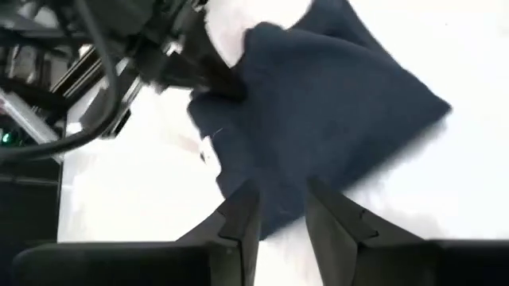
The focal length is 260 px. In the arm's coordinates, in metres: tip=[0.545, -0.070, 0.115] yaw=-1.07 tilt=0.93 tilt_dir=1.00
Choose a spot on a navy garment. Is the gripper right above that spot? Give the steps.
Navy garment: pixel (336, 107)
Spot straight below the gripper: (344, 218)
Gap right in the picture ≈ 0.011 m (measured in the arm's xy plane; from this camera angle, the point appears left of the landing spot)
Gap up in the picture ≈ 0.082 m
Picture right, in the arm's axes = (cos(yaw), sin(yaw)) = (cos(-1.07), sin(-1.07)) = (0.480, -0.877)
Picture up, in the arm's axes = (-sin(yaw), cos(yaw)) = (0.877, 0.480)
Move = gap right · picture right + gap up · picture up = 0.011 · (0.480, -0.877) + 0.082 · (0.877, 0.480) = (0.077, 0.030) m
Goal = tip + move = (0.545, -0.070) + (0.077, 0.030) = (0.622, -0.040) m
Length of the move = √(0.077² + 0.030²) = 0.083 m
Lined up (within 0.02 m)? 0.083 ≥ 0.02, so no
